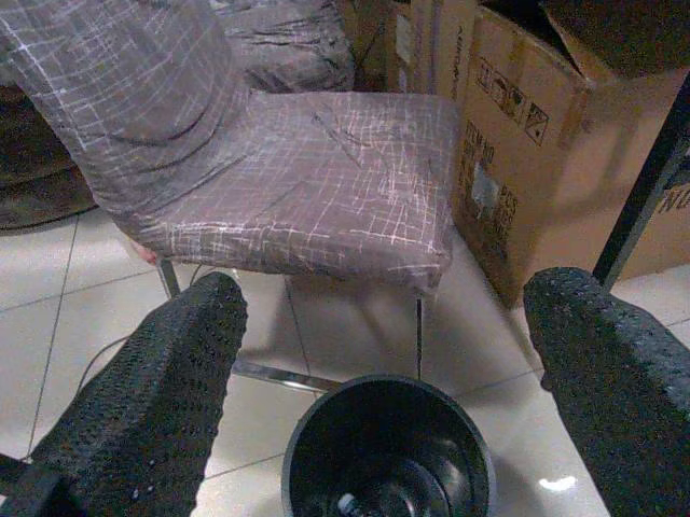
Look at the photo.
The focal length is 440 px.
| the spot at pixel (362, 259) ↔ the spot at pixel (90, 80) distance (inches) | 15.3 |
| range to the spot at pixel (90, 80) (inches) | 20.5 |
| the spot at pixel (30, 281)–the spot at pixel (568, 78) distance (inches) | 46.9 |
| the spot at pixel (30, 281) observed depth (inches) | 41.3 |
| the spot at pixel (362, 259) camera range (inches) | 20.9 |
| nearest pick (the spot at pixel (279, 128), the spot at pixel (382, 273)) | spot at pixel (382, 273) |
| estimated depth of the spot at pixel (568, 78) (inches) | 22.9 |
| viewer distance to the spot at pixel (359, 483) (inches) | 27.9 |
